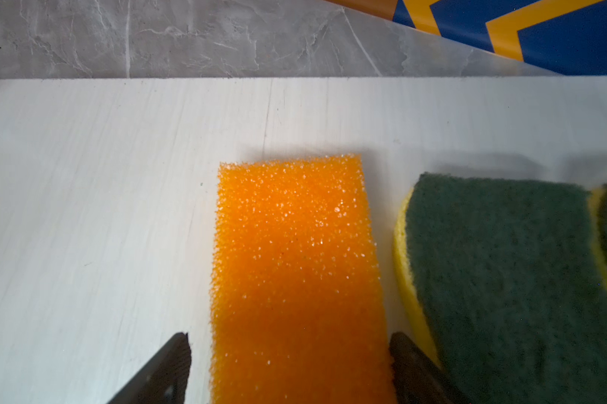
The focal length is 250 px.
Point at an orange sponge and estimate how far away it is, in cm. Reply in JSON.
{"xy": [302, 373], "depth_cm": 9.3}
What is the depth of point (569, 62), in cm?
23.9
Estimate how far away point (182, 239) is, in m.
0.133
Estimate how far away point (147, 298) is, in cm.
12.5
